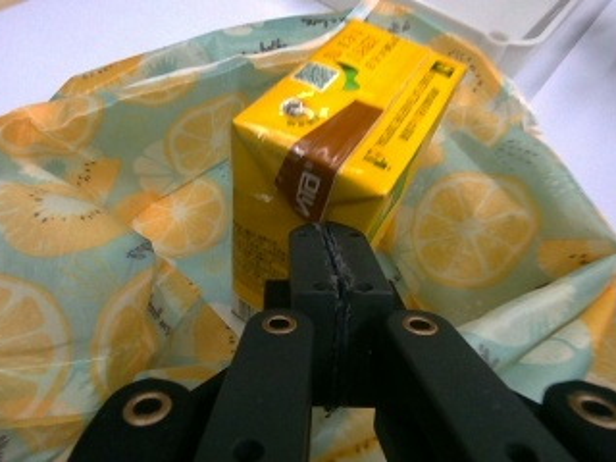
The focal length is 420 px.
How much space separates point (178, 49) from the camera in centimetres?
18.0

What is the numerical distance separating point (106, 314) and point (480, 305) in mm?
133

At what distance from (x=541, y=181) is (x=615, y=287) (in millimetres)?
43

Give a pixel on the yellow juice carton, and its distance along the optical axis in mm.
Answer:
(339,145), 100 mm

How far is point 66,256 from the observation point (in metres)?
0.12

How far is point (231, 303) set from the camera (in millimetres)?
177

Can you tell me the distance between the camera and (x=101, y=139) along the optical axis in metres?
0.17

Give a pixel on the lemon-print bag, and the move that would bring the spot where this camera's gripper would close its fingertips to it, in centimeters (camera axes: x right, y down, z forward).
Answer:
(52,222), offset (-8.4, -1.0, 1.3)

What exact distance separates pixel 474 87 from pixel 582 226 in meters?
0.12

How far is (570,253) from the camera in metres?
0.14

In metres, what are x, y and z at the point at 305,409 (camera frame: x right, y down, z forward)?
(0.000, 0.023, 0.053)

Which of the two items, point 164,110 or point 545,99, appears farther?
point 545,99

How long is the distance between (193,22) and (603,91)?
0.31 m

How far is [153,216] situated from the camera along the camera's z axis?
0.20m

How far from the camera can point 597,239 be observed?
5.22 inches

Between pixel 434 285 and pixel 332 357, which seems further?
pixel 434 285

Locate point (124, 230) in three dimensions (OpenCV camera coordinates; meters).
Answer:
(-0.062, 0.000, 0.138)

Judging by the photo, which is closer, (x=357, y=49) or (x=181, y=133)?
(x=357, y=49)

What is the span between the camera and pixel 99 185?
0.18 metres
